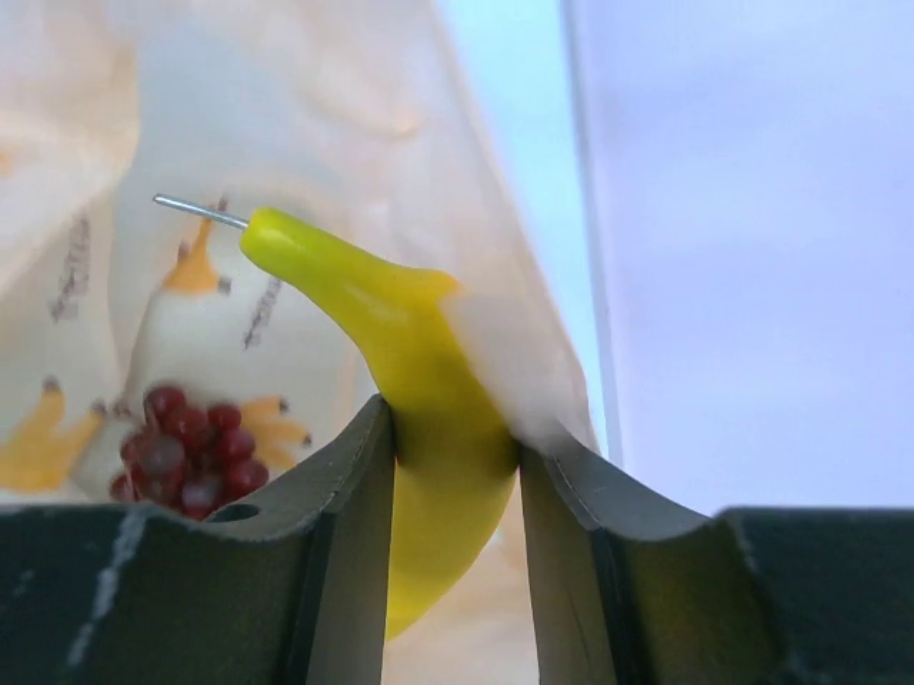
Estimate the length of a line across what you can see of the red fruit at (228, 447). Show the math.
Actual span ≈ 2.3 cm
Endpoints: (213, 453), (253, 439)
Apparent span = √((253 - 213)² + (453 - 439)²) = 42 px
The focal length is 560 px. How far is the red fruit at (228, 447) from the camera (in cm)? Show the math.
Distance = focal length × actual span / apparent span = 560 × 2.3 / 42 = 30.7 cm
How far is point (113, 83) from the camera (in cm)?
29.8
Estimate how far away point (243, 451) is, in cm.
30.2
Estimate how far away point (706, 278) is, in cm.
44.6
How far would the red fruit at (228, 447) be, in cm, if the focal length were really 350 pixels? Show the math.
Distance = focal length × actual span / apparent span = 350 × 2.3 / 42 = 19.2 cm
